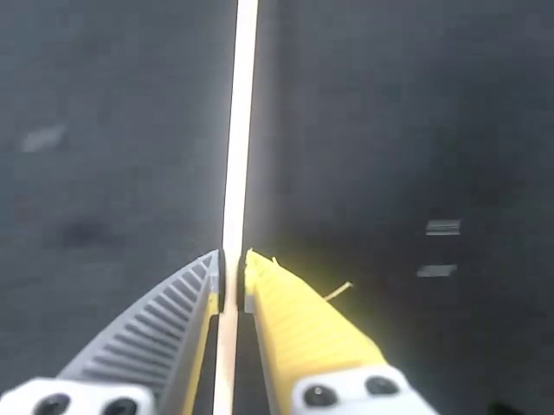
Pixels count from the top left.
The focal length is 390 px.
Looking through the camera, pixel (355, 246) is about 0.164 metres away.
From the look of it, pixel (159, 50) is 0.162 metres from the camera.
The segment joining pixel (410, 180) and pixel (422, 374) has a length of 0.088 metres.
Measured in 3D, the distance from pixel (498, 205) to pixel (414, 193) is 0.034 metres.
The camera sees pixel (410, 180) at a depth of 0.158 metres.
Seen from the camera, pixel (498, 205) lies at a depth of 0.160 metres.
Measured from the camera, pixel (414, 193) is 0.160 metres away.
